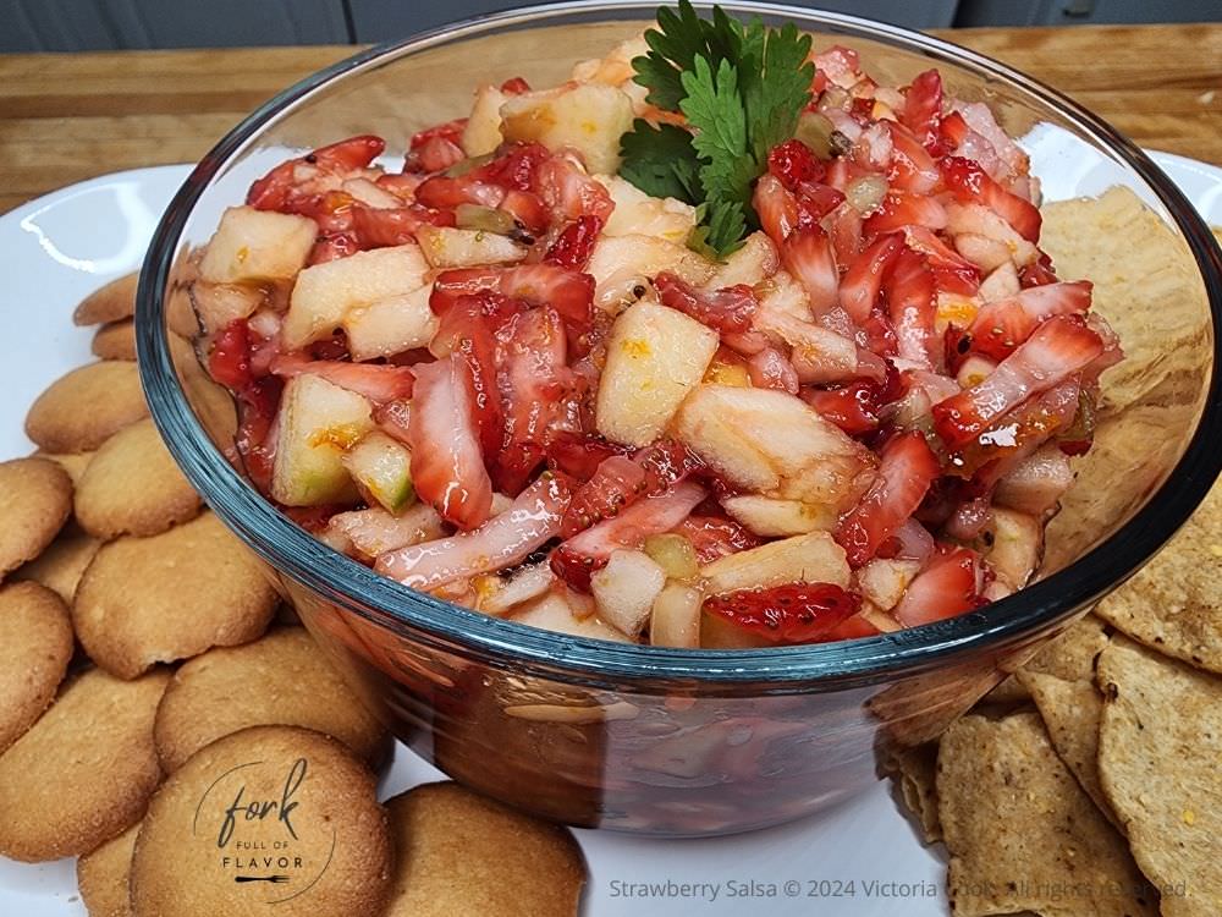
Measure how far the corn tortilla chip at 1072,728 and the diced strawberry at 528,391 are from each other. I need it in centimetres. Leave out the unit. 11.2
Estimate, in the real 3D scene, the distance from the red strawberry slice at 449,444 to the tortilla chip at 1135,289. I need it in centimetres. Leave out the unit. 13.8
What distance separates the round tan cookie at 263,698 from point 453,262, in centimetres? Leave out the unit. 8.4
So how far is point 376,446 from the chopped apple cube at 774,446, in centimetres? Leave out the unit. 5.9
what is distance of the round tan cookie at 263,698 to the camera
I need it in centimetres. Leave out the unit. 30.6
Is distance camera to the tortilla chip at 1135,289 smaller than 10 centimetres? Return a boolean. false
what depth is the red strawberry slice at 449,444 at
I need it in centimetres. Leave out the unit. 25.6
How much distance lies between point 637,281 and point 334,220, point to point, in centimetres? Leave out the unit. 5.8
